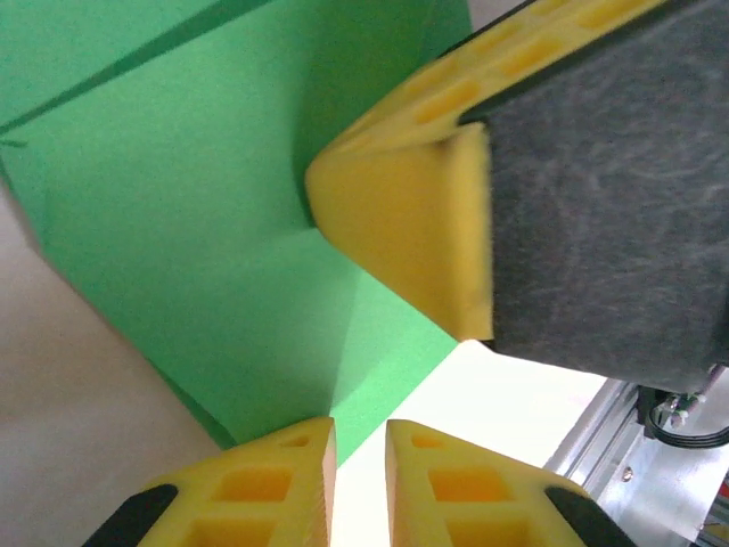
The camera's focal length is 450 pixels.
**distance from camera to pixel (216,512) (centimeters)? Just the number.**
5.9

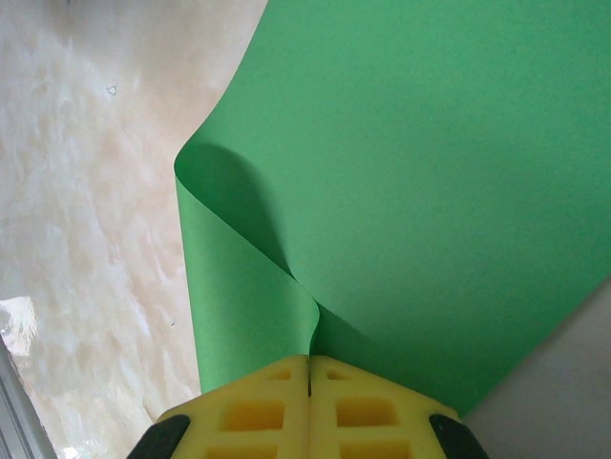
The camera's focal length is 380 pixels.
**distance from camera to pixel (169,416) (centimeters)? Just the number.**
6.4

